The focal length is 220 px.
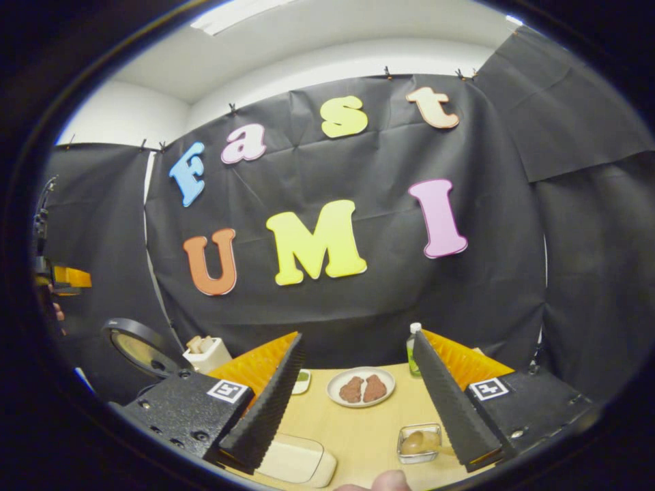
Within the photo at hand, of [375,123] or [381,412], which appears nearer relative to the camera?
[381,412]

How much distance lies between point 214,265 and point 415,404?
2.997 feet

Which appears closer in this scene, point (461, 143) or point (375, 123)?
point (461, 143)

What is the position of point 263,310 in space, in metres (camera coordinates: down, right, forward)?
(0.290, -0.260, 0.817)

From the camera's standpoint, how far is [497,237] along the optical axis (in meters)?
0.64

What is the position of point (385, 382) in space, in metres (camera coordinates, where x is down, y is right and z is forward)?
(0.449, 0.154, 0.503)

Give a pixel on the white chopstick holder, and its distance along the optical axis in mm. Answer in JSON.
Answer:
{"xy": [207, 352], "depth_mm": 581}

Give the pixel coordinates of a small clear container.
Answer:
(420, 442)

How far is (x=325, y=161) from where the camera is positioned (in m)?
0.81

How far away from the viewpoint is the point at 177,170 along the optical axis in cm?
88.6

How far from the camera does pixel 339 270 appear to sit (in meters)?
0.78

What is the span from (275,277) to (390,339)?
1.656 feet

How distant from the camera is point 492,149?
639mm

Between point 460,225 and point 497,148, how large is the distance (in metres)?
0.46

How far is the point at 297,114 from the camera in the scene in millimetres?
834

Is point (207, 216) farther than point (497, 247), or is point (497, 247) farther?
point (207, 216)

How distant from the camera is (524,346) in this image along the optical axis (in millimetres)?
564

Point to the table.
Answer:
(361,422)

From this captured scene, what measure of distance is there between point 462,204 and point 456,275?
11.84 inches

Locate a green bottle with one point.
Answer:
[413,348]

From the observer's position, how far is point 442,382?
7.4 centimetres

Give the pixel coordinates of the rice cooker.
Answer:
(140, 349)
